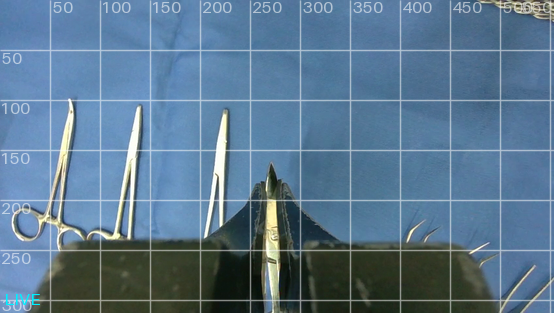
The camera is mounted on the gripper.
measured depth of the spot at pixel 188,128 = 7.3 in
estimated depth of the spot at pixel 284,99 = 6.9 in
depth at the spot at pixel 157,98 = 7.2 in
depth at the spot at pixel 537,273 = 7.2 in
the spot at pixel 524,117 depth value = 6.4 in
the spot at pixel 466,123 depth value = 6.6 in
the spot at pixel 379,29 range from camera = 6.3 in
